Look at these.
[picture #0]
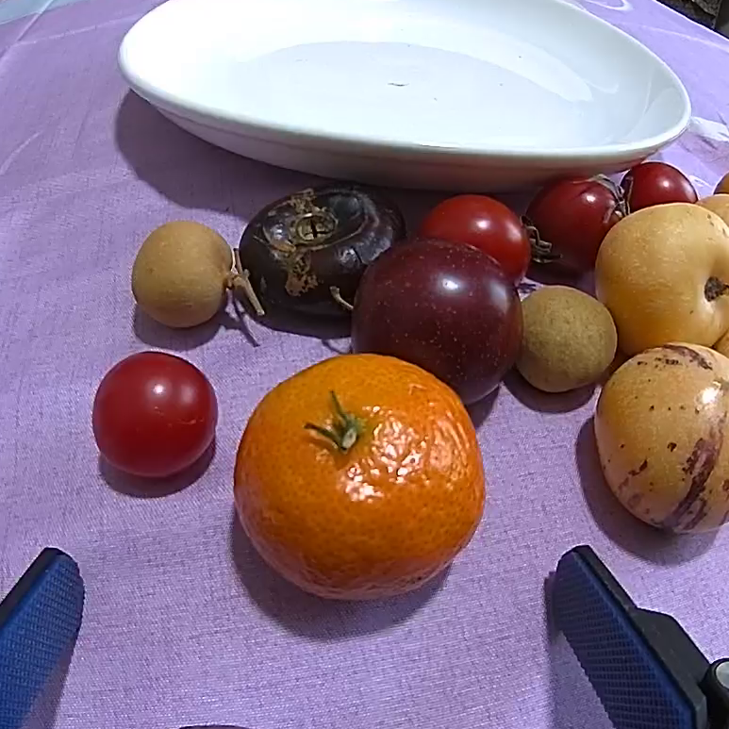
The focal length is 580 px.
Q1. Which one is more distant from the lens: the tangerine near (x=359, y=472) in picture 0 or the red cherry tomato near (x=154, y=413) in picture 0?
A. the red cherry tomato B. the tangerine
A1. A. the red cherry tomato

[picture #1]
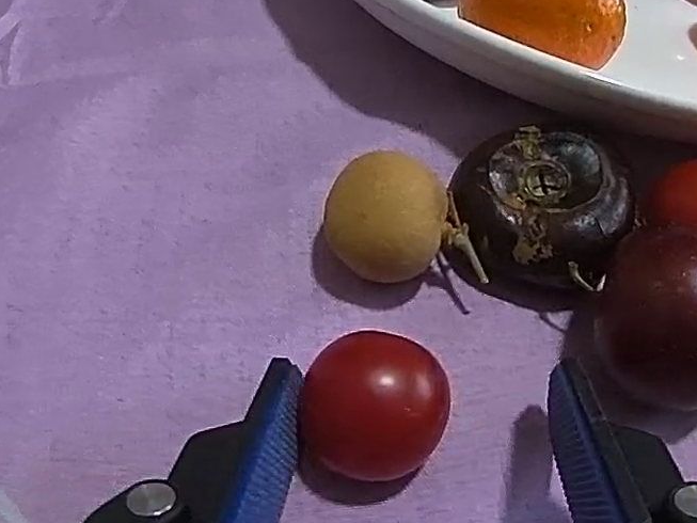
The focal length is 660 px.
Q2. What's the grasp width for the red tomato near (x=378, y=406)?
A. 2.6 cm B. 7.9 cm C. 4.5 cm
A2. A. 2.6 cm

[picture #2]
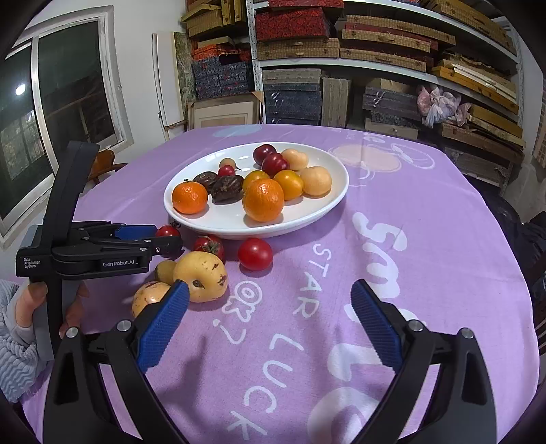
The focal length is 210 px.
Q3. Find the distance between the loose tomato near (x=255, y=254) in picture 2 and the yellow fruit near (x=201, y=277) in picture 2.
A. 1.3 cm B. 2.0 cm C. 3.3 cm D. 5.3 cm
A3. D. 5.3 cm

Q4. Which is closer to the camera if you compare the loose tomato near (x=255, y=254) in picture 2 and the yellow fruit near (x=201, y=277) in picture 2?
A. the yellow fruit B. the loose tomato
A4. A. the yellow fruit

